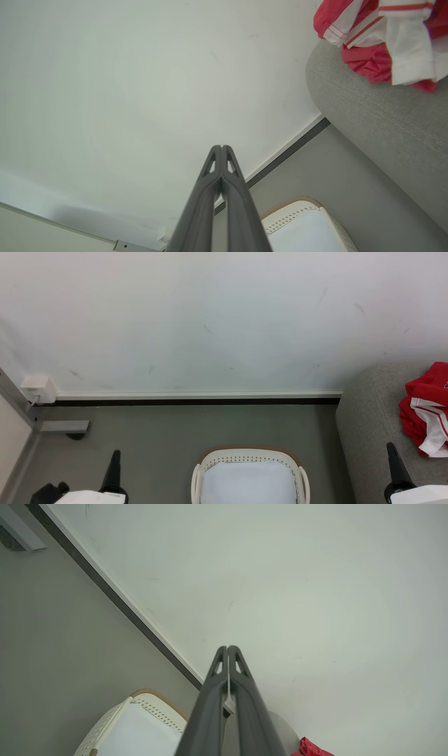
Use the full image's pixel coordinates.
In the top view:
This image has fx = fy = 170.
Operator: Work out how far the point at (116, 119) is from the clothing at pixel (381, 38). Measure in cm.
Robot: About 68.1 centimeters.
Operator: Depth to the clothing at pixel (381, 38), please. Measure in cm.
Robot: About 16.9 centimeters.
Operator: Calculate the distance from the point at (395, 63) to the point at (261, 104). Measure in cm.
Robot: About 45.6 centimeters.
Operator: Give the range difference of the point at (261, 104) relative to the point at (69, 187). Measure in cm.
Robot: About -18.7 centimeters.
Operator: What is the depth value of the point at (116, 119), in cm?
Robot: About 58.6 centimeters.
